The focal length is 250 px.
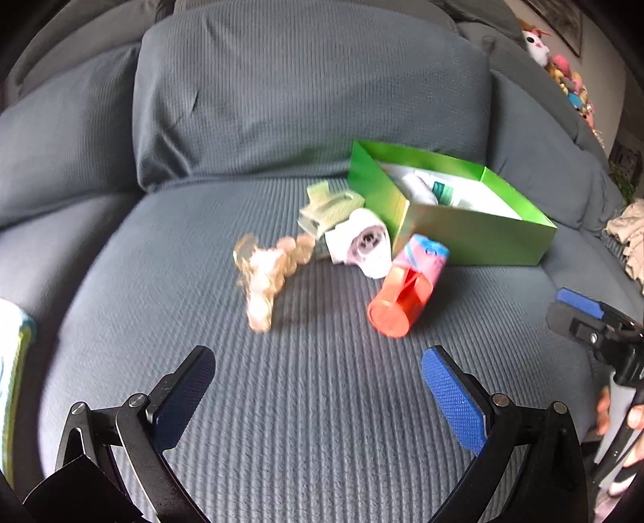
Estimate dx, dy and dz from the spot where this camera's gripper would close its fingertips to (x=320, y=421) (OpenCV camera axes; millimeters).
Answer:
(1, 61, 10)

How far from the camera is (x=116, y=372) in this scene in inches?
5.46

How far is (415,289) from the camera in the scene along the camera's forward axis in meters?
0.17

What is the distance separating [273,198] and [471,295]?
0.904 ft

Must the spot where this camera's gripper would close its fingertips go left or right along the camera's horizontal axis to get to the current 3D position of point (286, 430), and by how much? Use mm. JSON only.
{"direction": "left", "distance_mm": 20}

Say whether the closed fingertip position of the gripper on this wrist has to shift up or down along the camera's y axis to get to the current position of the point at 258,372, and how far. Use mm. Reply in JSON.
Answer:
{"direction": "down", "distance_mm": 35}

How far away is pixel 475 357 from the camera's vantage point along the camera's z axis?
175 millimetres

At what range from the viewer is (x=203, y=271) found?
0.732 feet

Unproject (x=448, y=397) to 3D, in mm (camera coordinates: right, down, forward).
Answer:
(51, 49, 80)

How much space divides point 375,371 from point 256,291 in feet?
0.34

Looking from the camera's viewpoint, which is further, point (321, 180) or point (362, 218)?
point (321, 180)

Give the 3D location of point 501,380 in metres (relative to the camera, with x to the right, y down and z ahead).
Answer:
(0.158, 0.093, 0.158)

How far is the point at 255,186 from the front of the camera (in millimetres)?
356

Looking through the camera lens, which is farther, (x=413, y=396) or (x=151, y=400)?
(x=413, y=396)

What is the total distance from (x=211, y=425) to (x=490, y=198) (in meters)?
0.50

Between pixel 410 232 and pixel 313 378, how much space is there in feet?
0.48

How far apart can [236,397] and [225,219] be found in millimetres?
214

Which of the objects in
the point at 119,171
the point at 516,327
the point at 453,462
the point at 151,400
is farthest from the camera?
the point at 119,171

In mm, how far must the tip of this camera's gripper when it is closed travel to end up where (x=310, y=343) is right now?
54

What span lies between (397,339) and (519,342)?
0.468ft

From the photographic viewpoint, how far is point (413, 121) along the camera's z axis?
0.32 metres

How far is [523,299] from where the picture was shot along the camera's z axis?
0.23 m

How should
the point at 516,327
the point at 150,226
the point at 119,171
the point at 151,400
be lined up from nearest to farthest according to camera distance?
the point at 151,400, the point at 516,327, the point at 150,226, the point at 119,171

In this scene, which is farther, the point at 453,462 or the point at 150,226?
the point at 150,226

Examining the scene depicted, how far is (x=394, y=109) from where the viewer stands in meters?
0.31

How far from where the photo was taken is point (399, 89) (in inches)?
11.50

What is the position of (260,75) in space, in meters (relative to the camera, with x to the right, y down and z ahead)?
(-0.085, -0.287, 0.267)
